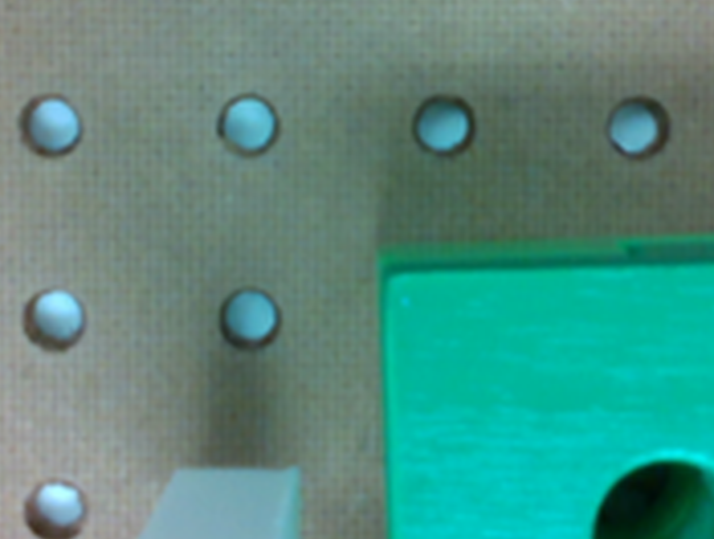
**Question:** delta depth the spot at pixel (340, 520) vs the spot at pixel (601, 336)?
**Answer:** 3.4 cm.

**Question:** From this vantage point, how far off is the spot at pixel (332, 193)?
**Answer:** 15.7 cm.

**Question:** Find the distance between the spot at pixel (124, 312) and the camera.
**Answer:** 15.9 cm.

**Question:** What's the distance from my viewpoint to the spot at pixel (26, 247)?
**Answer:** 15.7 cm.

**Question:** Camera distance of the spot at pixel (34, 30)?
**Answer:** 15.4 cm.

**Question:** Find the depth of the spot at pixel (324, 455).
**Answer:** 16.2 cm.

